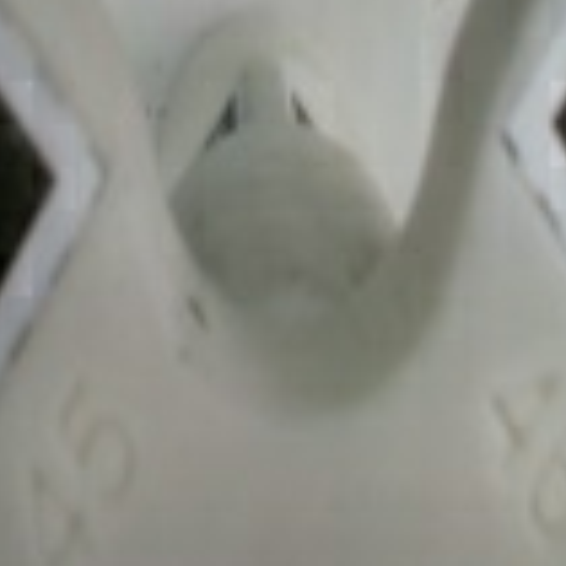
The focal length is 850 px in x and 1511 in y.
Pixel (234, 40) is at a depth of 146mm.
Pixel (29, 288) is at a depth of 57mm.
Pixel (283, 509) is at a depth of 62mm.
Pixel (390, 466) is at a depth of 62mm.
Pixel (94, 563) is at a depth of 62mm.
